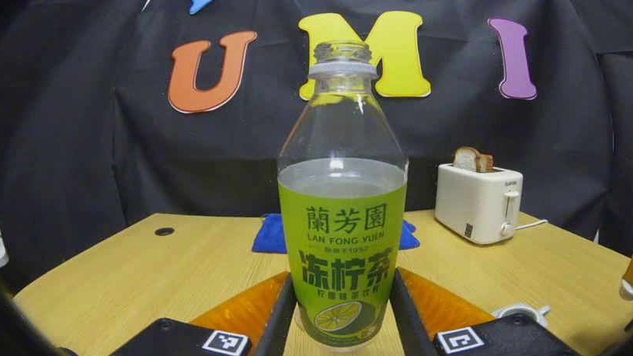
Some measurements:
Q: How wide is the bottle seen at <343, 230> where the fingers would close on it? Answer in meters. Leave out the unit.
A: 0.052
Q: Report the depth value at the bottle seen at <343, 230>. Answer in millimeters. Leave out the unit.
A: 92
